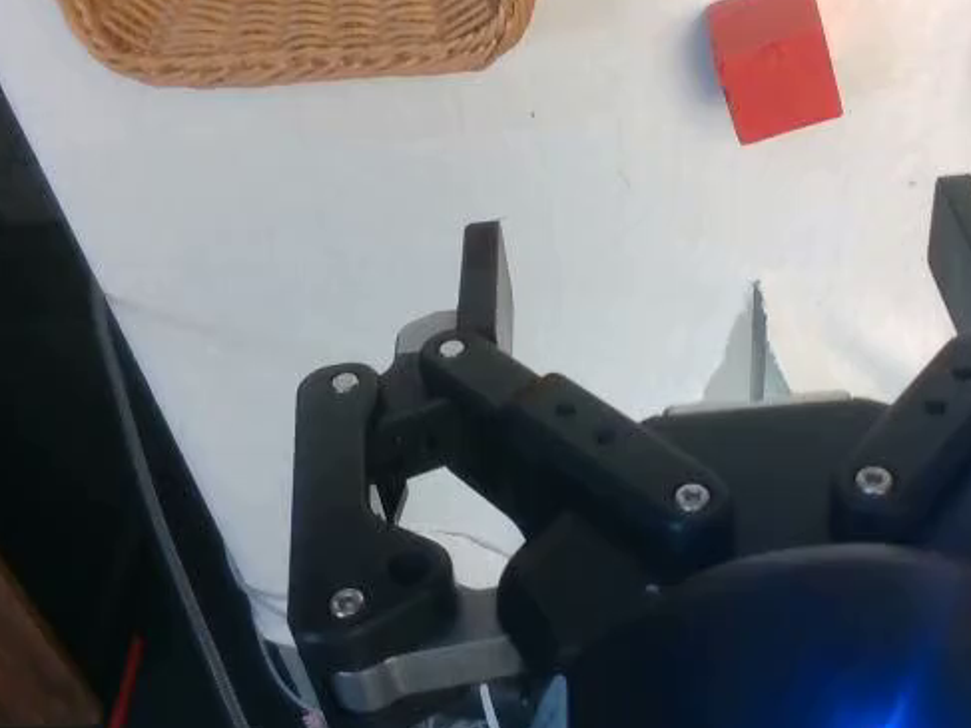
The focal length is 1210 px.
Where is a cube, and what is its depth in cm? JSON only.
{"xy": [774, 56], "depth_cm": 53.1}
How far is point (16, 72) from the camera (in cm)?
60.2
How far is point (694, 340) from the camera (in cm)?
72.8
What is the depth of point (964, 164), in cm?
63.4
